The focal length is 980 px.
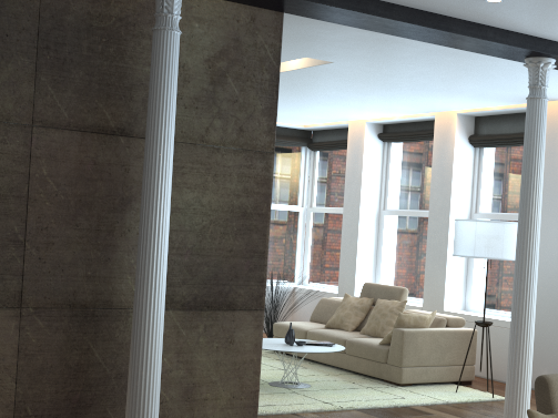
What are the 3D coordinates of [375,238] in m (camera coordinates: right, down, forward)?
(1.30, 0.40, 13.19)

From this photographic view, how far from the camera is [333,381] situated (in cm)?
979

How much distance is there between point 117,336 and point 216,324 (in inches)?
25.4

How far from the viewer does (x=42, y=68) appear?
5549mm

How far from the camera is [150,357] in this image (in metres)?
5.56

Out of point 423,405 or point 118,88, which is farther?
point 423,405

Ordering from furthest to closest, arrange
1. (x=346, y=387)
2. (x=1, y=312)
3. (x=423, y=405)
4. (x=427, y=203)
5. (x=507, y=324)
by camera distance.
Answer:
(x=427, y=203) > (x=507, y=324) > (x=346, y=387) > (x=423, y=405) > (x=1, y=312)

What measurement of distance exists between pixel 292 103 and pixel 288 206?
3.20 meters

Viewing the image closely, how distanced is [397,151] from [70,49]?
7.90 m

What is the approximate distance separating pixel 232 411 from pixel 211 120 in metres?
1.82

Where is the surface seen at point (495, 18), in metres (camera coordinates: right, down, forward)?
(1.42, -1.25, 6.40)

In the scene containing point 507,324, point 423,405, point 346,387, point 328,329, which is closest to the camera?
point 423,405

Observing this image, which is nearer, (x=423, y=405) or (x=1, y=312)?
(x=1, y=312)

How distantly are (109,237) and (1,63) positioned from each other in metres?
1.12

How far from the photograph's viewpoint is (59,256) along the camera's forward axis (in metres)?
5.61

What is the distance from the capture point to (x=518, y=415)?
7037mm

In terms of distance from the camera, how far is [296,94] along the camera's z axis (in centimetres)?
1087

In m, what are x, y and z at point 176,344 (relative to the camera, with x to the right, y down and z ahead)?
(-0.61, 0.82, 5.98)

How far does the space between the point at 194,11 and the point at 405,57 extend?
2574mm

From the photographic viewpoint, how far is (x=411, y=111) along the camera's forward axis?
1157 cm

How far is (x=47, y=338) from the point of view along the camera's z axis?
5584mm

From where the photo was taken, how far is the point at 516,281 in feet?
23.3

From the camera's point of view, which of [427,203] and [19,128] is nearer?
[19,128]
